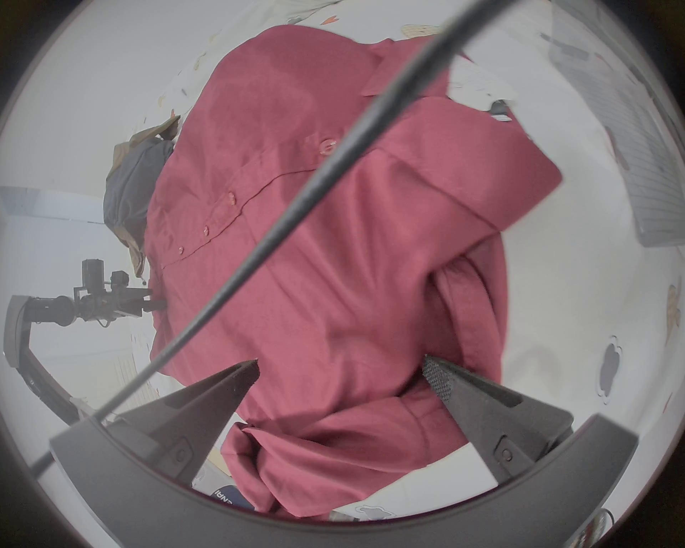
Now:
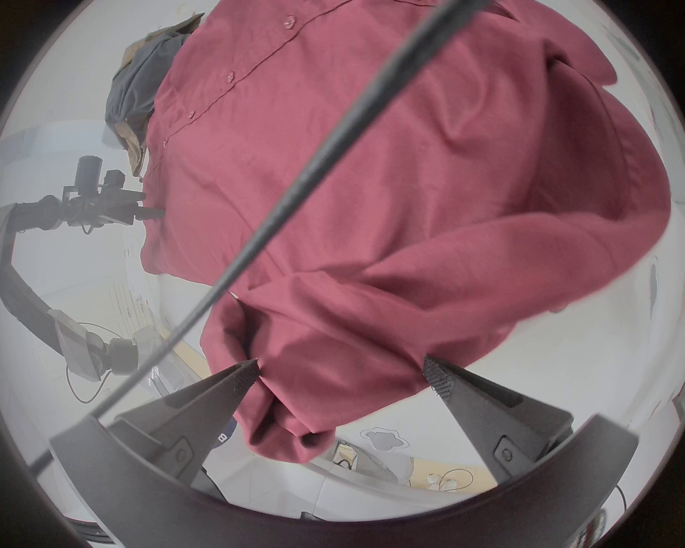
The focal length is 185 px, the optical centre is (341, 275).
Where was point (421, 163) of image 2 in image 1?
[345, 359]
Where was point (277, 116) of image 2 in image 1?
[245, 302]
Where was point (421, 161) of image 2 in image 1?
[345, 358]
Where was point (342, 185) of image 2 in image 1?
[298, 370]
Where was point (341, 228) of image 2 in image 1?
[303, 394]
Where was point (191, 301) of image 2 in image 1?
hidden
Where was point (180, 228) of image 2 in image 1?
[188, 353]
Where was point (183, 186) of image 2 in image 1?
[186, 321]
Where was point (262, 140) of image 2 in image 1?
[240, 317]
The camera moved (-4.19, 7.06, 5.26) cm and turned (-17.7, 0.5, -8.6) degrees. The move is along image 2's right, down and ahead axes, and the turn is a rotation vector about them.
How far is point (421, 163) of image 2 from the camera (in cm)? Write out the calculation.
Match in image 1: (345, 359)
Lens distortion: too large to triangulate
Depth ~ 7.6 cm
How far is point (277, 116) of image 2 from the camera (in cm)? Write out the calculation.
Match in image 1: (245, 302)
Lens distortion: too large to triangulate
Depth ~ 9.7 cm
